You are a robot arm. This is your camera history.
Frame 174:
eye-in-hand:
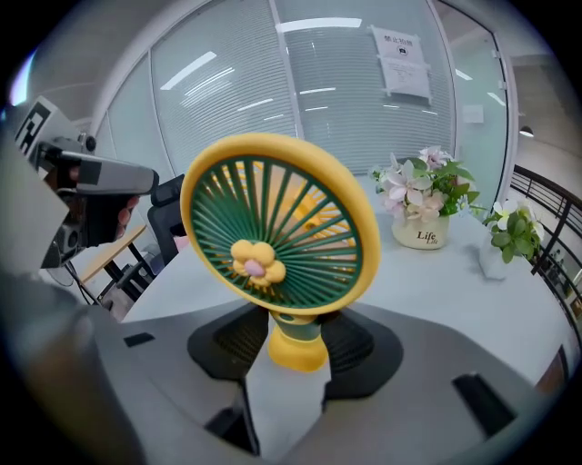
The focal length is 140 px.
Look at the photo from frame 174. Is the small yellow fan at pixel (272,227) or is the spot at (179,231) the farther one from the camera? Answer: The spot at (179,231) is the farther one.
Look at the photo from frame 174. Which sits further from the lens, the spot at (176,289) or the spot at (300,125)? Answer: The more distant is the spot at (300,125).
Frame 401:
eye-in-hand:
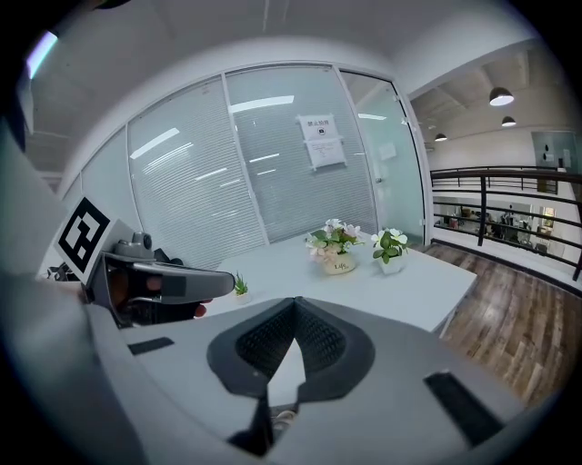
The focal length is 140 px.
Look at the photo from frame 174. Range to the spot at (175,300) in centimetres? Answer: Approximately 22.9cm.
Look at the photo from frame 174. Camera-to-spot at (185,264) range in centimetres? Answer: Roughly 33.3cm.
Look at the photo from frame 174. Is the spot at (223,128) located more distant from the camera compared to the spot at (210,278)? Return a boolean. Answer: True
